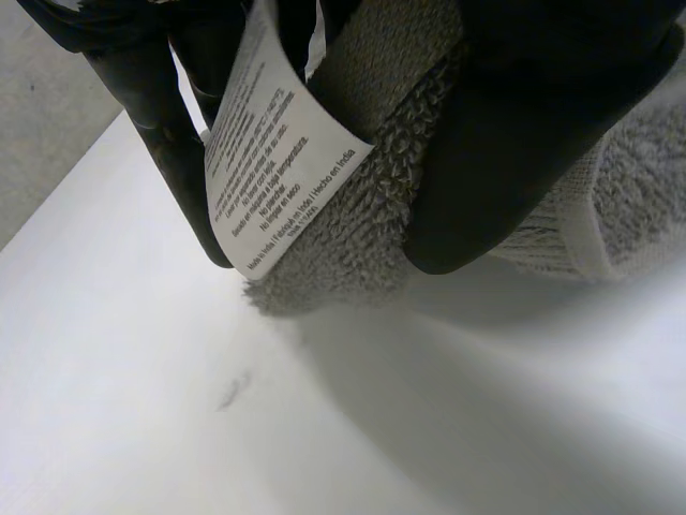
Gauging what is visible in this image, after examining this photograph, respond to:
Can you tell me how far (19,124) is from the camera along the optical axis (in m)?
0.584

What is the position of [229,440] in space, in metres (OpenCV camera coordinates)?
(-0.060, 0.094, 0.220)

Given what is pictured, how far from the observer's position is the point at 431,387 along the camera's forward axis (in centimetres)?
18.0

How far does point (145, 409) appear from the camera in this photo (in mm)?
266

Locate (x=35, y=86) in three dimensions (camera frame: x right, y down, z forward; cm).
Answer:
(-42.8, -24.3, 58.0)

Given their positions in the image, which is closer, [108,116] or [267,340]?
[267,340]

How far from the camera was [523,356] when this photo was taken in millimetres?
167

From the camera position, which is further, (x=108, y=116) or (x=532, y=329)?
(x=108, y=116)

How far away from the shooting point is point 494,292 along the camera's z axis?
187 mm

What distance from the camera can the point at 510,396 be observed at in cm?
16.2

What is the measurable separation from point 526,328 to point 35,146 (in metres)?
0.704

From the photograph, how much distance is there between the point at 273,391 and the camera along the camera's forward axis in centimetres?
22.2

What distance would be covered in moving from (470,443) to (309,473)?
74 mm

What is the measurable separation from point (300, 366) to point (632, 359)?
14.7cm

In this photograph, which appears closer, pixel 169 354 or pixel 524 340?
pixel 524 340

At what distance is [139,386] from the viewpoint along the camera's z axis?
0.280 metres

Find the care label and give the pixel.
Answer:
[281,151]

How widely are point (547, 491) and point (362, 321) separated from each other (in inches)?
4.18
